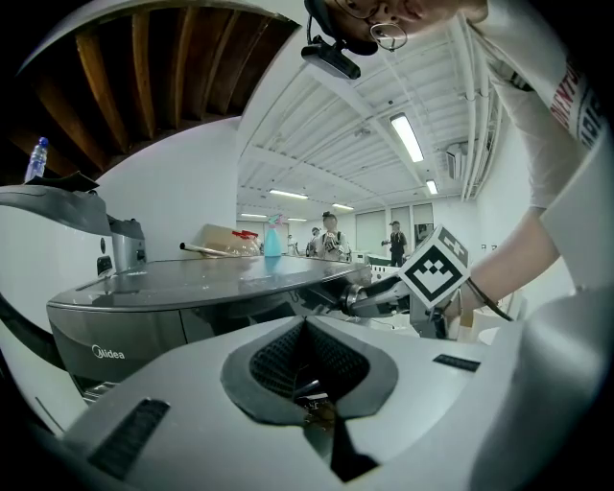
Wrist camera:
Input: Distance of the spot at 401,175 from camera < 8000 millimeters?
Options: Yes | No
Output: Yes
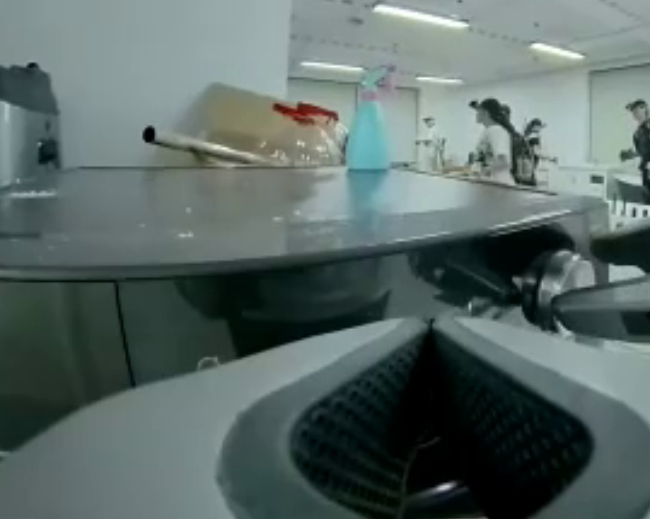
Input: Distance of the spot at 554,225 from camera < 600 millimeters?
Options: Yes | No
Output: Yes
